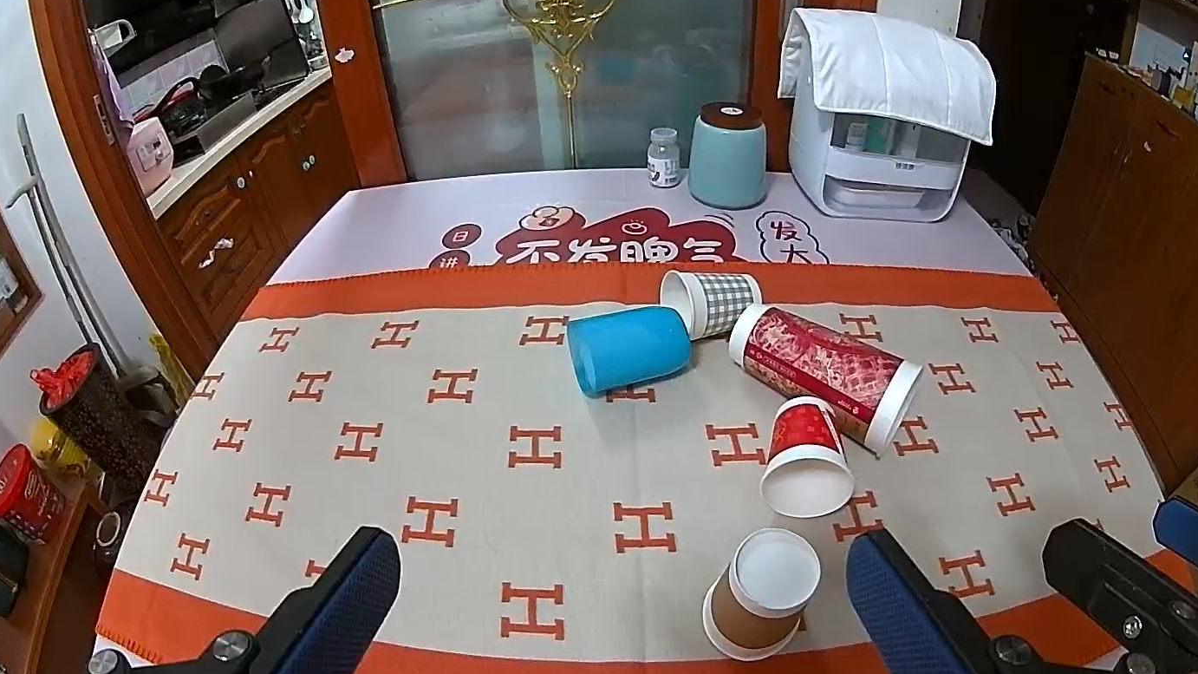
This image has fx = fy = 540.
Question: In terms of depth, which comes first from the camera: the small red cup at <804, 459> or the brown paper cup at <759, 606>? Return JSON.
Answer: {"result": "brown paper cup"}

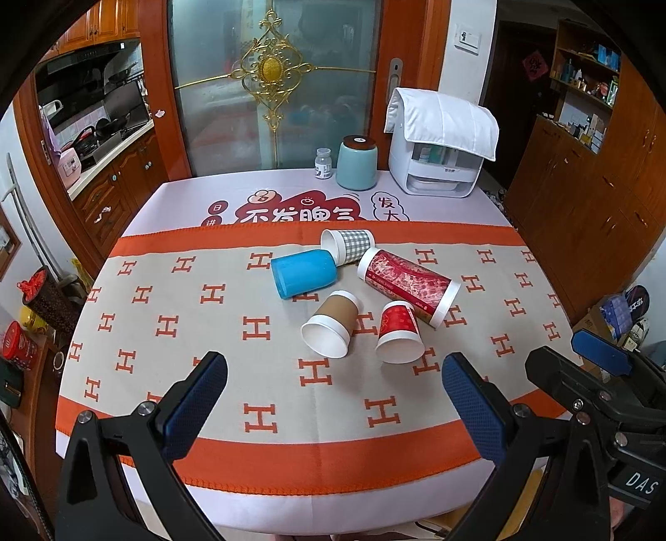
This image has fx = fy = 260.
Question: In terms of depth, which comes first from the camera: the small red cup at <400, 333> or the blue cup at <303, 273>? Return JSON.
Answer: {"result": "small red cup"}

